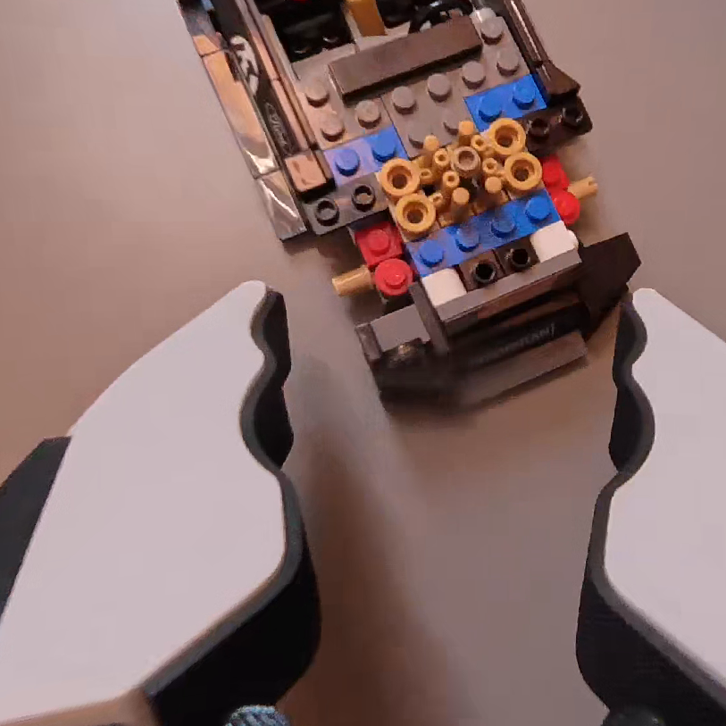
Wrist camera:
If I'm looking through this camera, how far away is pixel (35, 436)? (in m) Around 0.166 metres.
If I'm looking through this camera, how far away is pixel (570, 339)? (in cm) About 16.1 centimetres.
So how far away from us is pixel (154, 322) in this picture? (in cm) Estimated at 16.9 centimetres.
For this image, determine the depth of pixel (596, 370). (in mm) 164 millimetres, roughly.
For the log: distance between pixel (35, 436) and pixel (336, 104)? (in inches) Straight line: 3.8 inches.
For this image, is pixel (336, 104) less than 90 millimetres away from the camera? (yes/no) no
